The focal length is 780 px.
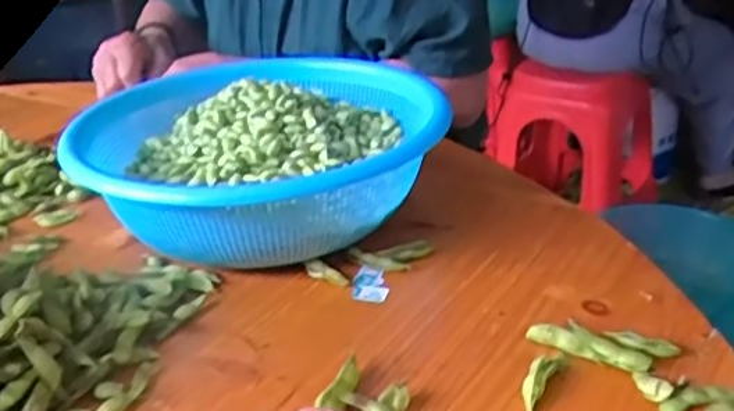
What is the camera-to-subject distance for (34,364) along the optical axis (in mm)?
429

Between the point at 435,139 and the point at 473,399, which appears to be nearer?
the point at 473,399

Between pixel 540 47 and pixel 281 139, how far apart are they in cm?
149.3

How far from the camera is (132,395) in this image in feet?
1.458

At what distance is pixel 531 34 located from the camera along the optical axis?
1932 mm

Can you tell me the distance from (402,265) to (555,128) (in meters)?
1.562

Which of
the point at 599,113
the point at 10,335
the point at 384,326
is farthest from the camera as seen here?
the point at 599,113

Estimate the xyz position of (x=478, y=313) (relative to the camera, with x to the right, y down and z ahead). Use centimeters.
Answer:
(7.3, 7.0, 50.7)

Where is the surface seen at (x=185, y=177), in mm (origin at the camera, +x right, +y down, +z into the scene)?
(-138, -22, 596)

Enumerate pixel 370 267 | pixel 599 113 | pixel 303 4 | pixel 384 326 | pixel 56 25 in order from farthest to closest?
1. pixel 56 25
2. pixel 599 113
3. pixel 303 4
4. pixel 370 267
5. pixel 384 326

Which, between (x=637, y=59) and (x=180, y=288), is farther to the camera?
(x=637, y=59)

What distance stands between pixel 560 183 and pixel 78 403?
6.957 feet

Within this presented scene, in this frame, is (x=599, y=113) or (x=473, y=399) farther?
(x=599, y=113)

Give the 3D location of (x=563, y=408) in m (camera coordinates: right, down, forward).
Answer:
(0.107, 0.111, 0.427)

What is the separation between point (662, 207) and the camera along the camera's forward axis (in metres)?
1.957

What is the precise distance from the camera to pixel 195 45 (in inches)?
40.88

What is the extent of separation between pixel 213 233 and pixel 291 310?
72 millimetres

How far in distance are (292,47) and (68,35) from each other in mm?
1484

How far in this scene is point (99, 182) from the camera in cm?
50.2

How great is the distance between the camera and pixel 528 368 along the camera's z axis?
446mm

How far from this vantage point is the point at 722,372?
44.3 centimetres

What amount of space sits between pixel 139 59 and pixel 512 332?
1.653ft

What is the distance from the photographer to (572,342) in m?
0.458
